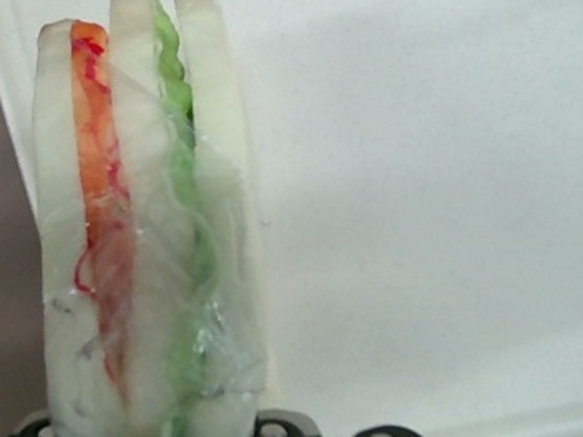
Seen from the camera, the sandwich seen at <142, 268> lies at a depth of 12 cm.
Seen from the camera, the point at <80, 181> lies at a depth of 13 cm.
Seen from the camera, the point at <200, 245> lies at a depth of 13 cm.
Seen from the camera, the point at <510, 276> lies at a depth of 27 cm.
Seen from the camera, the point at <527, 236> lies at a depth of 27 cm.
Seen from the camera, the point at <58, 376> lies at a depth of 12 cm.
